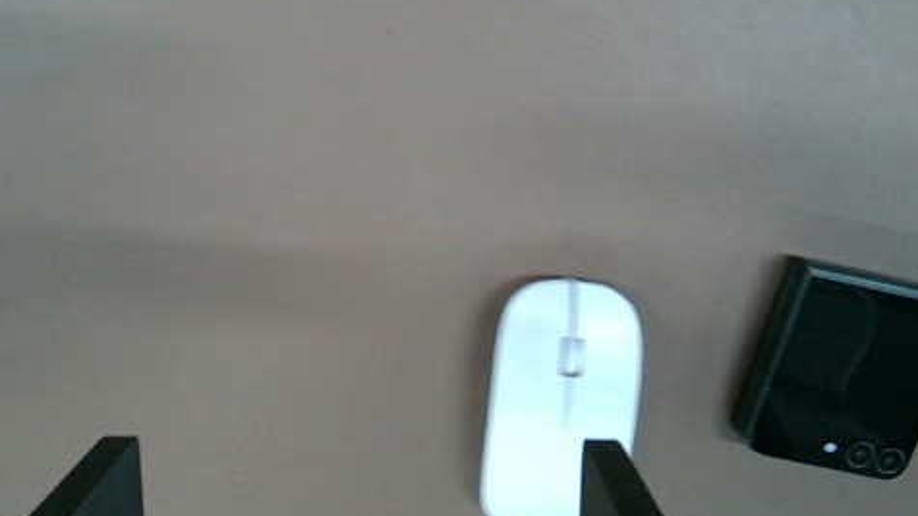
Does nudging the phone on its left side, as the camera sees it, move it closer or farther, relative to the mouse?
farther
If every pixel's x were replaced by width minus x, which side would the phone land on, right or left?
left
